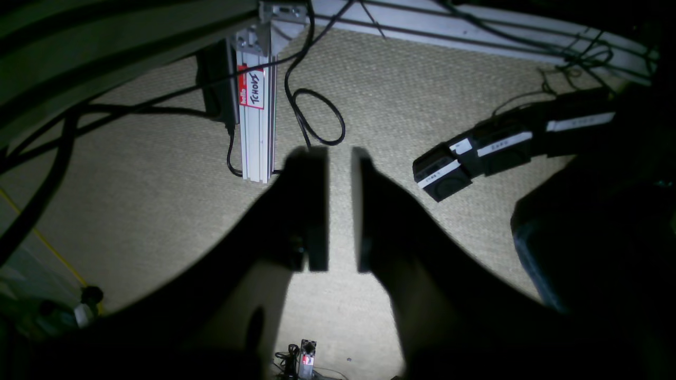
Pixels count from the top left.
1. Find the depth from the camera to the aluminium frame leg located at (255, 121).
59.8 cm
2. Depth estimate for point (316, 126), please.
66.4 cm
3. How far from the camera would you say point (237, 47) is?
50.0 cm
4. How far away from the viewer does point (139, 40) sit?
20.1 cm
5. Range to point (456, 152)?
62.4 cm
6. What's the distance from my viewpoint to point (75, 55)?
16.7 cm
